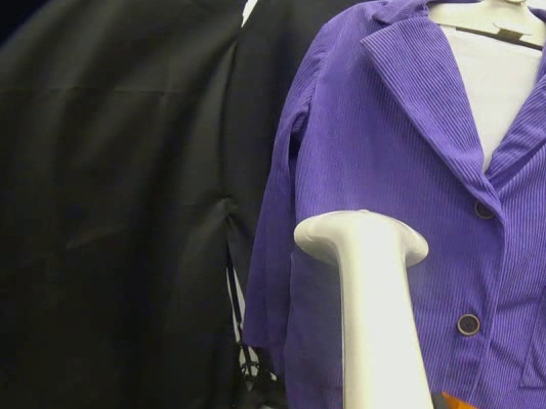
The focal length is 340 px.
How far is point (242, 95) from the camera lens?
1.140 meters

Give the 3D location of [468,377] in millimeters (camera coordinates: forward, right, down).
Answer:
(240, 179, 192)

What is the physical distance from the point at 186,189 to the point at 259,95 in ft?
1.403

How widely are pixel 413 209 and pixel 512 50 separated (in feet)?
0.872

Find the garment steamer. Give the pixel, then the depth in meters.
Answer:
[378, 342], 0.113 meters

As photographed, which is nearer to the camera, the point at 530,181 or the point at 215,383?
the point at 530,181

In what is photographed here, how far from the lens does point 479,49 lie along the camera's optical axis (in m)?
0.303

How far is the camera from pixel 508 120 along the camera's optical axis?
28.2 cm

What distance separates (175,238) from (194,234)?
0.242 feet

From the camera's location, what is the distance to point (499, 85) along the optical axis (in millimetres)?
291

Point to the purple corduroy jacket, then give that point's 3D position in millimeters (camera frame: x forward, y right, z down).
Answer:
[455,219], at (281, 169, 12)

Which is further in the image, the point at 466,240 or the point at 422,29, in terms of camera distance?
the point at 422,29

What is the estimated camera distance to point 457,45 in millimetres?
312

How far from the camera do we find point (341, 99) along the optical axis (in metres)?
0.331

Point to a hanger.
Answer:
(498, 12)

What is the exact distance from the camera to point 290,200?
0.354 metres

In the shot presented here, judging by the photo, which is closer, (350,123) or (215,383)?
(350,123)

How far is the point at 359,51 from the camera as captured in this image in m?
0.333

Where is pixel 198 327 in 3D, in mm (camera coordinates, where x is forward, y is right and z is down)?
(1127, -299, 476)

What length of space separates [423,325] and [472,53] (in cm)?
35.6
